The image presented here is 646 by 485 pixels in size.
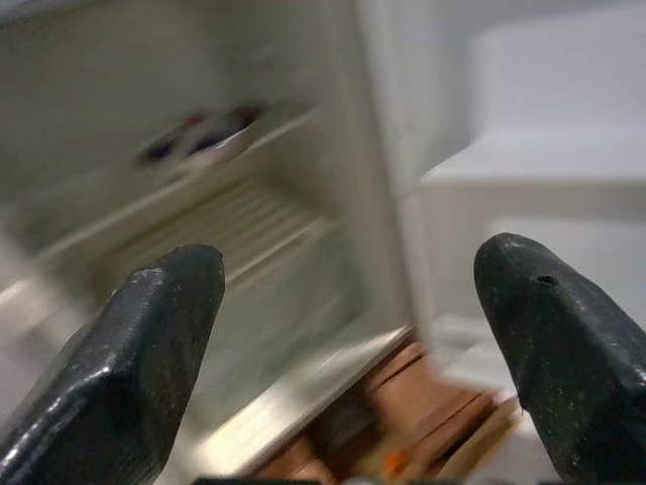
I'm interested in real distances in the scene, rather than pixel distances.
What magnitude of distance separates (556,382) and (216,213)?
736mm

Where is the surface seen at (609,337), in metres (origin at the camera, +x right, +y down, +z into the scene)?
(0.043, 0.014, 0.061)

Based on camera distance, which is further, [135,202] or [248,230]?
[248,230]

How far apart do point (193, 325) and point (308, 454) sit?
0.772 m

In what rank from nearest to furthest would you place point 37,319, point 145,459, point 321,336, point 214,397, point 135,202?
point 145,459 → point 37,319 → point 135,202 → point 214,397 → point 321,336

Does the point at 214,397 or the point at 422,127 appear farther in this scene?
the point at 214,397

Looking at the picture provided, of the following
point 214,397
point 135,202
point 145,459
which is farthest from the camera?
point 214,397

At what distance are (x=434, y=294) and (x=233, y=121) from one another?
345mm

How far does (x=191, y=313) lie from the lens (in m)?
0.079

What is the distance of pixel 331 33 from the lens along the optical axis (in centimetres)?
44.1

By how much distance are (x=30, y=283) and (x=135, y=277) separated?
469 mm

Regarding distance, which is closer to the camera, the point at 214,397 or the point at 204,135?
the point at 204,135

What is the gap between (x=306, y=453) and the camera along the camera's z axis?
2.454 ft

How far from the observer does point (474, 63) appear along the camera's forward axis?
394mm

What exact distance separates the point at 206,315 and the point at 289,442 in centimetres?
67.7

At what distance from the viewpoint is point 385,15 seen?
35.4cm

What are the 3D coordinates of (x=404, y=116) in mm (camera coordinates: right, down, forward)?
(78, -129, 408)

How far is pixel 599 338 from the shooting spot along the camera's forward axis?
2.41 inches

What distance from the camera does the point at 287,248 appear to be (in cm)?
64.0

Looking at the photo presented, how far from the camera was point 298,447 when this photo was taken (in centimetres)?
72.4

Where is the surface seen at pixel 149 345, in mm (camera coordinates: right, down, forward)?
(-28, 16, 63)

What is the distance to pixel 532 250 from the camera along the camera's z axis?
0.272 ft

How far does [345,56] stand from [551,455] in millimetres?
445
